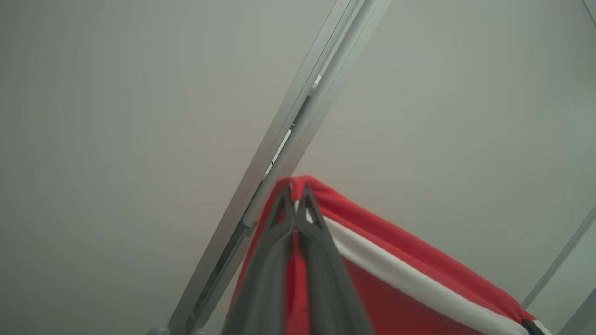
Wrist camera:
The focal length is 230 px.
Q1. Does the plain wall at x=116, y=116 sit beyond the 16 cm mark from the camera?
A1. yes

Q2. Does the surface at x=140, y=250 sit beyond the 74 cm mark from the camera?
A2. no

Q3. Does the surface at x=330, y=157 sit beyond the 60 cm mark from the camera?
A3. no

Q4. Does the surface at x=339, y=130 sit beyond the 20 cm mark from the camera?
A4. yes

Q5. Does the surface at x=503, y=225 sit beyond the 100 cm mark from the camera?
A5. no

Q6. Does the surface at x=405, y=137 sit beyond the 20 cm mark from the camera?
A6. yes

